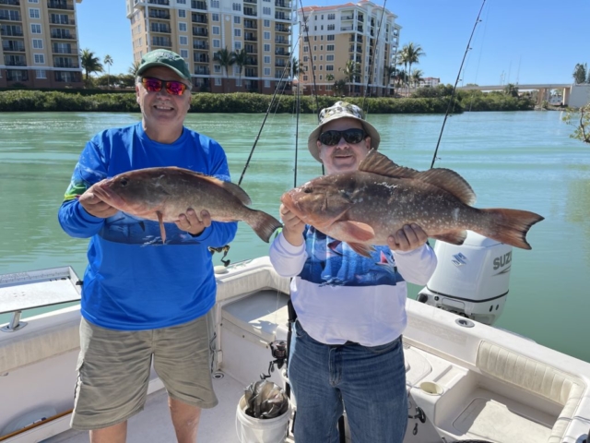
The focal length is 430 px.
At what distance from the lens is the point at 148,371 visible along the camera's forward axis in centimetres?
267

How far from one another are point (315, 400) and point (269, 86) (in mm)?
80313

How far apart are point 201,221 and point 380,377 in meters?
1.24

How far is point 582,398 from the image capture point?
2.66 meters

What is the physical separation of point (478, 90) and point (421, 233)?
224 feet

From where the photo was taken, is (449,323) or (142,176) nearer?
(142,176)

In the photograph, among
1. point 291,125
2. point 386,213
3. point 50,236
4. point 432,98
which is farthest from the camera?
point 432,98

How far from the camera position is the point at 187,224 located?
2.40 m

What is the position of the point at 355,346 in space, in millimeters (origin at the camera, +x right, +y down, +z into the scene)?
(298, 617, 2131)

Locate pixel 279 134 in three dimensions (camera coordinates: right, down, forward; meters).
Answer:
(-1.18, -6.74, 33.38)

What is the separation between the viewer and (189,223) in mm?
2398

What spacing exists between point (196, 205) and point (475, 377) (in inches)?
106

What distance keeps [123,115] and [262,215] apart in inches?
1713

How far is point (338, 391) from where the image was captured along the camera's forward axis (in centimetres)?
226

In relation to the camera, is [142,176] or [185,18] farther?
[185,18]

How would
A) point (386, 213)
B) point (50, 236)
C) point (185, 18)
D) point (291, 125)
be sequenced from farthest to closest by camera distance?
point (185, 18)
point (291, 125)
point (50, 236)
point (386, 213)

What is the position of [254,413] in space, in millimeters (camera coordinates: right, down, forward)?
(-281, 1348, 3027)

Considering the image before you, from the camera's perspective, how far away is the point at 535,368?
3014 mm

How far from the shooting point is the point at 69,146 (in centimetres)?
2452

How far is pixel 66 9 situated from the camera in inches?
2648

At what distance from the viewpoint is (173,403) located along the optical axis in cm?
277

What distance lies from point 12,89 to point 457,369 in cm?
6912

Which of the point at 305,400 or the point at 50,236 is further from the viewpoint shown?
the point at 50,236
